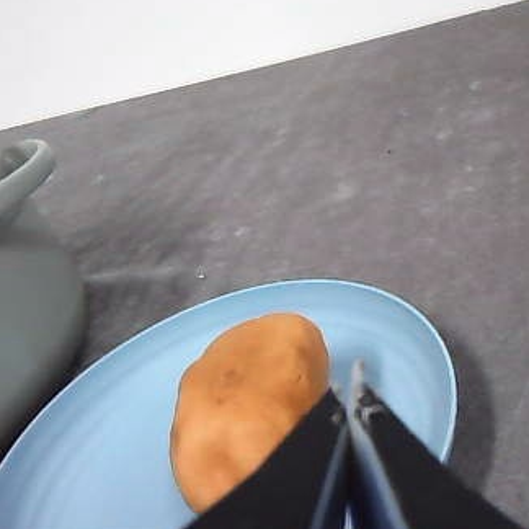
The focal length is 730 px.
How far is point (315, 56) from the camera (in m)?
0.794
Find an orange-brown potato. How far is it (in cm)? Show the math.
Location: (260, 374)
Opposite edges: (173, 472), (311, 322)
Size in the image = √((311 − 173)² + (472 − 322)²) = 204 px
Real size ≈ 7.9 cm
Distance = focal length × real size ÷ size in the image = 730 × 7.9 ÷ 204 = 28.3 cm
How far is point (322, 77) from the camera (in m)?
0.722
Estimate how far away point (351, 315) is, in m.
0.354
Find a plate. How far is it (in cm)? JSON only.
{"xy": [85, 477], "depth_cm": 32.1}
